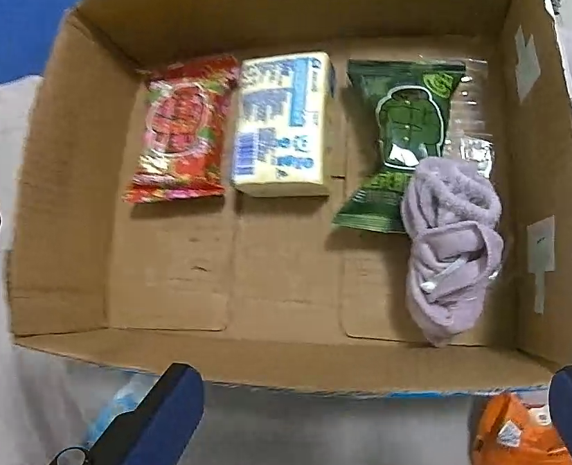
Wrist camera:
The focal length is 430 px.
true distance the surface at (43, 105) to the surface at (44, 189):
0.057 meters
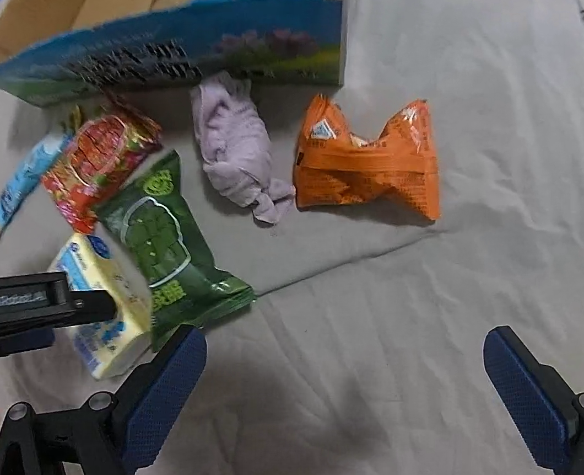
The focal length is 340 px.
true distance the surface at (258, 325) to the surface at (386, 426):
0.109 meters
